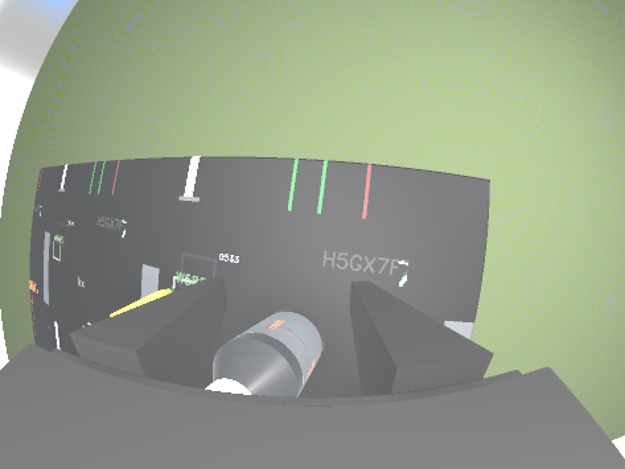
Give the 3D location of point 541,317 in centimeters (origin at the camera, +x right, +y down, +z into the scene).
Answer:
(92.7, 34.3, 81.6)

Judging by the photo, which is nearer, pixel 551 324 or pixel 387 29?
pixel 551 324

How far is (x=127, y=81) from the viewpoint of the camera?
137.2cm

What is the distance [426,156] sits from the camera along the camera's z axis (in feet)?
3.147

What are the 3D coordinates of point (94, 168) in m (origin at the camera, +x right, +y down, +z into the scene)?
(-0.347, -0.104, 0.335)

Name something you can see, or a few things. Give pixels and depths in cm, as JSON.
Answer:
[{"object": "bottle", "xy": [270, 356], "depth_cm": 15.2}]

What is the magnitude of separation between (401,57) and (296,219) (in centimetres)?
113.3

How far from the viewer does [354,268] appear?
0.796ft

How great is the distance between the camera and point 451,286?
8.77 inches

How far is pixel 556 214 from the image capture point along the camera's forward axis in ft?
2.692

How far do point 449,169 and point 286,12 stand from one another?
3.815 ft

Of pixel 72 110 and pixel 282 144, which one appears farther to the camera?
pixel 72 110

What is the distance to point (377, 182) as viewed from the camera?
0.242 meters

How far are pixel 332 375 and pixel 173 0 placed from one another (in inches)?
96.57

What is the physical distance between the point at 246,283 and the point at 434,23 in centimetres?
142.7

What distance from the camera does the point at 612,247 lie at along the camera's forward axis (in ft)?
2.391

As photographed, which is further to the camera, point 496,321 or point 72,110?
point 72,110

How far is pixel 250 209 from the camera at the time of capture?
0.878ft
